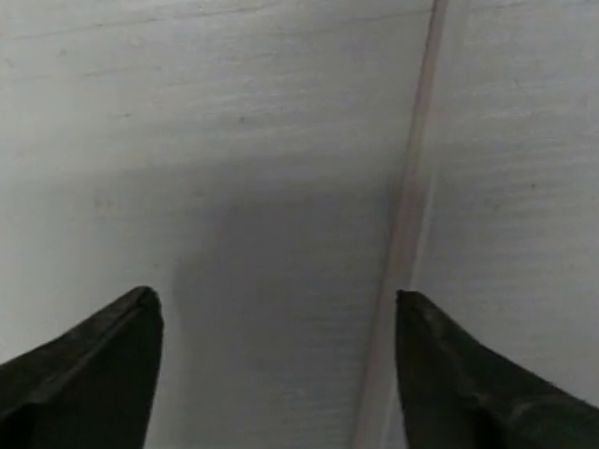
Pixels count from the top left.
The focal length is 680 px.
Input: Has the silver chopstick @ [424, 153] got more than 0.3 m of space between it and the camera? Yes or no?
Output: no
Input: Has the surface at [217, 175] got more than 0.3 m of space between it and the camera? Yes or no?
Output: no
Input: Has the surface at [499, 110] got more than 0.2 m of space between it and the camera? Yes or no?
Output: no
Input: Has the surface at [148, 207] got more than 0.27 m of space between it and the camera? Yes or no?
Output: no
Input: Has the surface at [589, 56] got more than 0.08 m of space between it and the camera? Yes or no?
Output: yes
Input: Has the surface at [474, 97] got more than 0.07 m of space between it and the camera? Yes or no?
Output: yes
Input: Can you tell how far the surface at [591, 163] is from the camera? Answer in meters.
Output: 0.15 m
Input: Can you tell if the surface at [518, 71] is more than 0.2 m away from the camera? Yes or no?
Output: no
